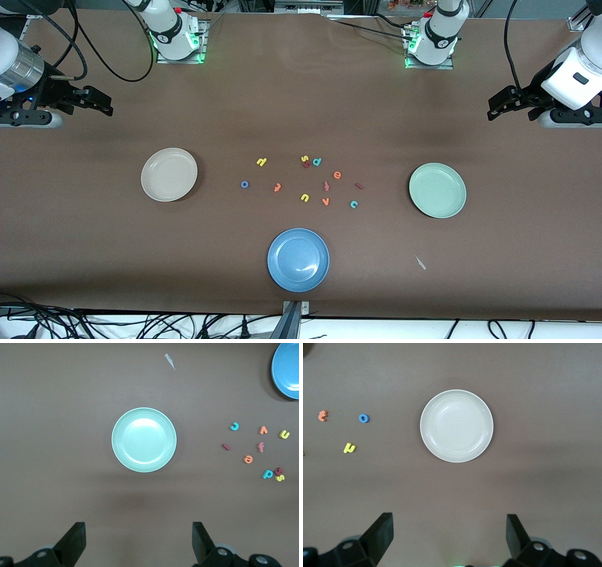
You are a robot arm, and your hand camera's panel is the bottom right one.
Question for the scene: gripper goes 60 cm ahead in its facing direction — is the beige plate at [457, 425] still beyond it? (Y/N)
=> N
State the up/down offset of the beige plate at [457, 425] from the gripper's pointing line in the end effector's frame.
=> 7.7 cm up
